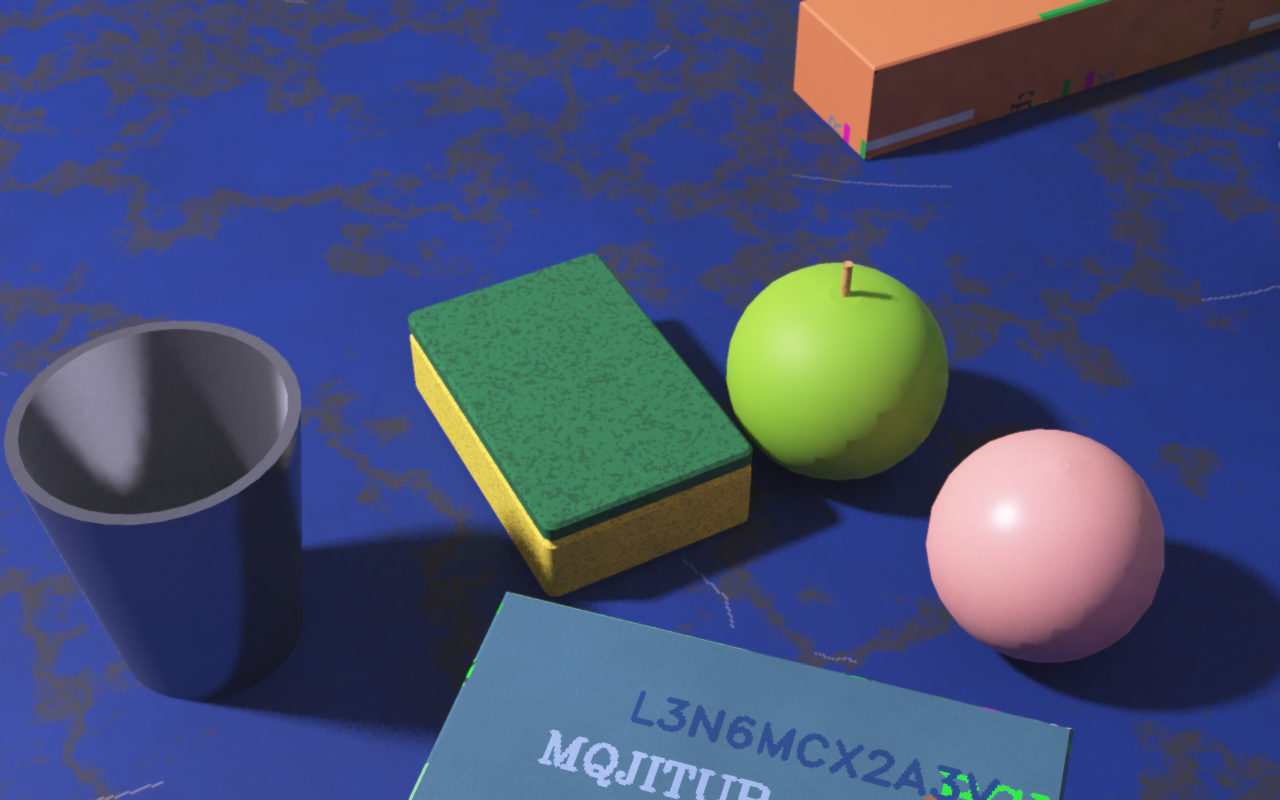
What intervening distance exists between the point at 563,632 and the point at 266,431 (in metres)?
0.117

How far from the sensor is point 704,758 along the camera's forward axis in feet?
1.037

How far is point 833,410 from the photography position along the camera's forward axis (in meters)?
0.441

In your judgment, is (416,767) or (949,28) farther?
(949,28)

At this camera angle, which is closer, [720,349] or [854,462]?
[854,462]

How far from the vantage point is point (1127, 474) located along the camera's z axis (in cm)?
40.7

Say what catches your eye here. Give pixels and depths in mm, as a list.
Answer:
- cup (163, 449): 428 mm

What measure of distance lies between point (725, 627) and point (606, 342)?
0.288 ft

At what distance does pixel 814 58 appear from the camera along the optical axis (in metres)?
0.592

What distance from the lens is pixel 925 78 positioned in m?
0.572

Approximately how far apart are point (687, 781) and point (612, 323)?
0.630 feet

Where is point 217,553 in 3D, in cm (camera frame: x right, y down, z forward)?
(-9.3, 3.4, 38.1)

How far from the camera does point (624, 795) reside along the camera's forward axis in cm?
31.0

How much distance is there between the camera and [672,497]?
1.452ft

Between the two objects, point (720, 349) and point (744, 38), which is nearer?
point (720, 349)

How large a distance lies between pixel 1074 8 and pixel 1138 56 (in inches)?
1.75

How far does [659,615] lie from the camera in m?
0.443

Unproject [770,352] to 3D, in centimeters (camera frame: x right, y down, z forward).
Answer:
(3.4, -1.2, 44.7)
